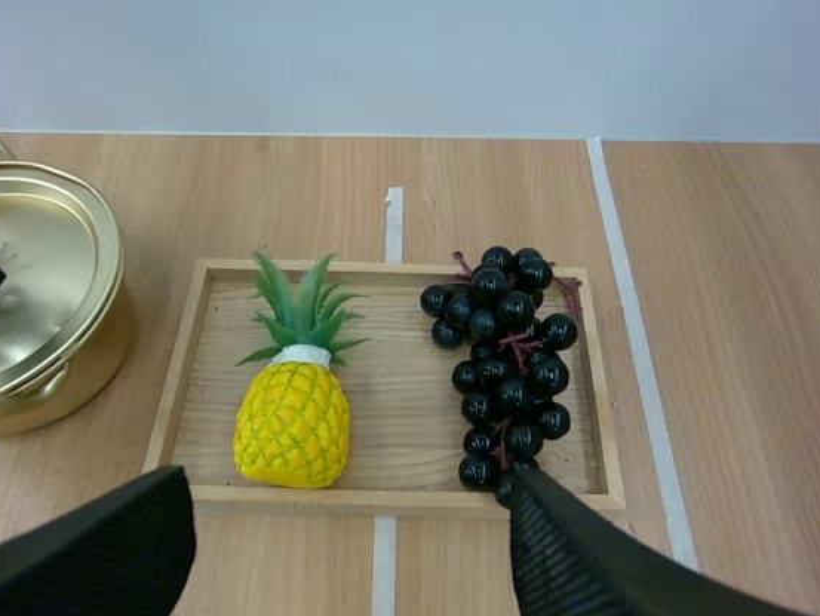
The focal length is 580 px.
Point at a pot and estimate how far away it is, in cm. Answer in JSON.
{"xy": [20, 315], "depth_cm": 30.1}
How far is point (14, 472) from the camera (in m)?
0.333
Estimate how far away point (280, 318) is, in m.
0.323
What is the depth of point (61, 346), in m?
0.293
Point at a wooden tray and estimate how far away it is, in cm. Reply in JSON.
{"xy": [218, 405], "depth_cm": 34.5}
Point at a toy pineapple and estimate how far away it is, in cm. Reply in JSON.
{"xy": [294, 411], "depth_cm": 28.3}
